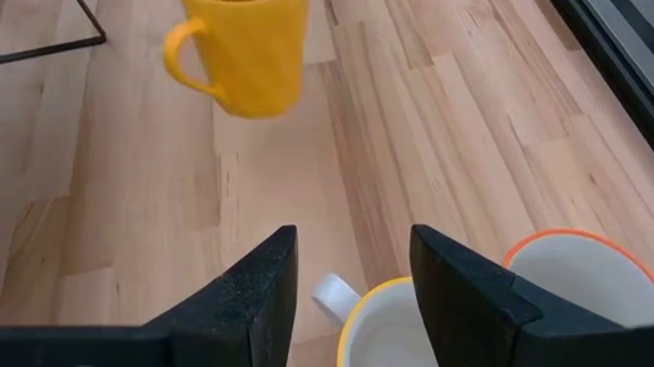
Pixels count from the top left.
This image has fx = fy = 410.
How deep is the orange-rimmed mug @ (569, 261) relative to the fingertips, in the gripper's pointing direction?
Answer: 10.3 cm.
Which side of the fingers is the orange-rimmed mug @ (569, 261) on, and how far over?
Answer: 13.3 cm to the right.
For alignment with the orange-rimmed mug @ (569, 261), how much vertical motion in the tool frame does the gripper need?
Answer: 7.5 cm down.
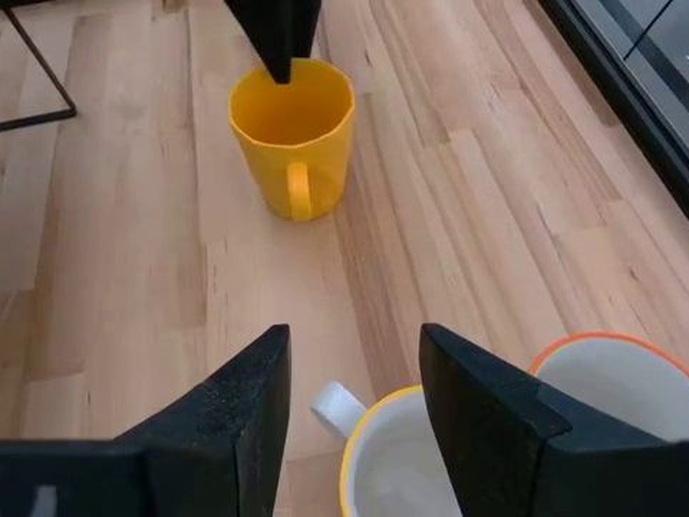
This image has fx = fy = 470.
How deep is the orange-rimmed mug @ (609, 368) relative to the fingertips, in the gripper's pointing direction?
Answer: 10.2 cm.
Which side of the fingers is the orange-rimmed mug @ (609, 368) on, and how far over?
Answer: 13.5 cm to the right.
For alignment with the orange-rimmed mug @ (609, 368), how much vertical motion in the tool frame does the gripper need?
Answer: 7.5 cm down.
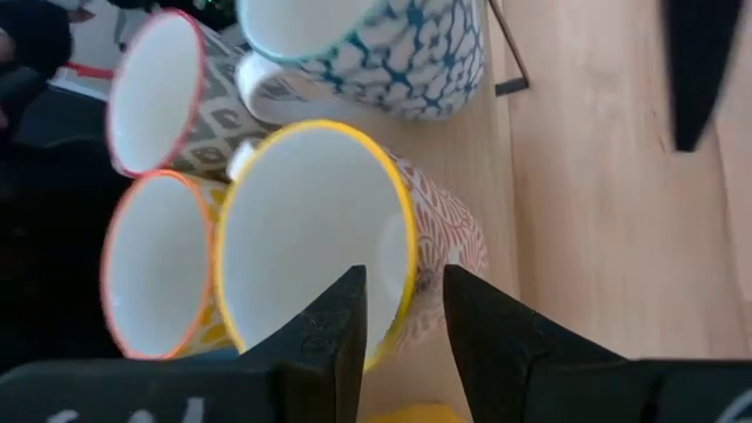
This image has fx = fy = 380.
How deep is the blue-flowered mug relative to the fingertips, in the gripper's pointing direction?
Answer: 5.5 cm.
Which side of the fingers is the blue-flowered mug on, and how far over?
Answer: 0.5 cm to the left.
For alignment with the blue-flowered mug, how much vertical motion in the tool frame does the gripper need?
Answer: 6.2 cm up.
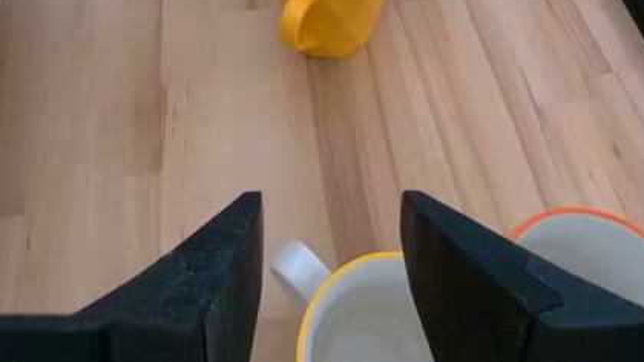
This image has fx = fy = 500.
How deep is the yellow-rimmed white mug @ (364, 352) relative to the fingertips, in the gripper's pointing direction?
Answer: 10.3 cm.
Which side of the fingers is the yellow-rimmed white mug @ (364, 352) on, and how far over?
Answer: 2.5 cm to the right.
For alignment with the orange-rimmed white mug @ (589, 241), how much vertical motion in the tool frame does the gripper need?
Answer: 7.6 cm down.
